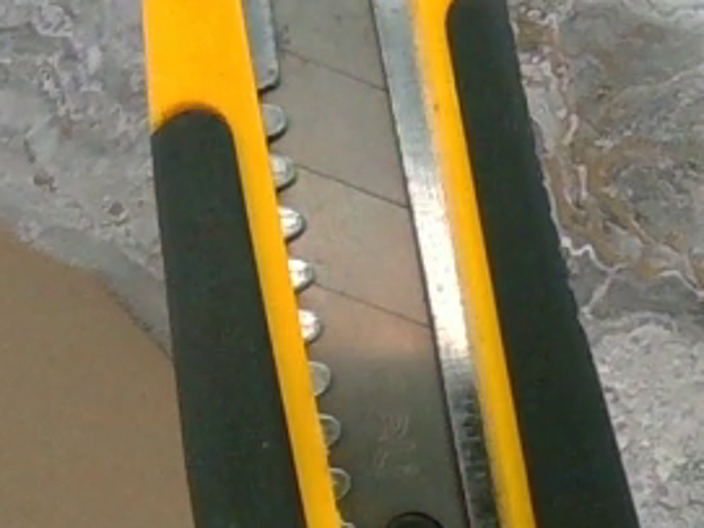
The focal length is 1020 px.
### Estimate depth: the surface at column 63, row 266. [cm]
It's 29.8 cm away.

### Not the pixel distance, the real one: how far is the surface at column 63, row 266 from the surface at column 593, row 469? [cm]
About 24.6 cm apart.

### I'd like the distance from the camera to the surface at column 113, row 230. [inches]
It's roughly 13.1 in from the lens.

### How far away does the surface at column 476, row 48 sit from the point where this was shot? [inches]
3.3 in.

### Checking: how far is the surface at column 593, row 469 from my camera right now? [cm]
The depth is 7.4 cm.

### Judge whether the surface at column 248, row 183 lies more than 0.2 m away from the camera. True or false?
False

